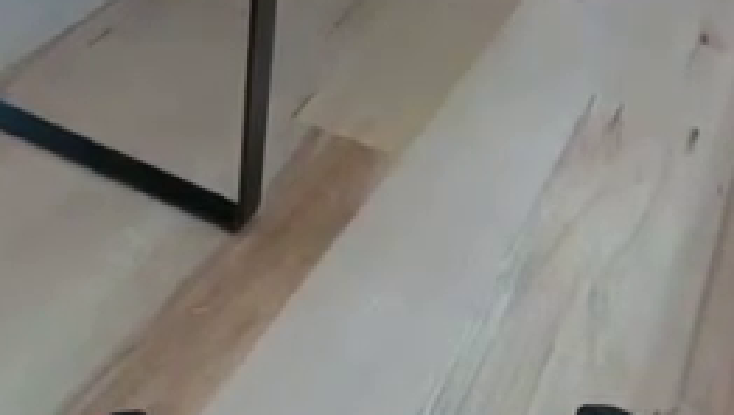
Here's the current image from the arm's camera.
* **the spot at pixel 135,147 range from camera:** 28.0 cm.
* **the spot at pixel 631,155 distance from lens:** 31.9 cm.
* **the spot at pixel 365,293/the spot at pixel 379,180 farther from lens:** The spot at pixel 379,180.
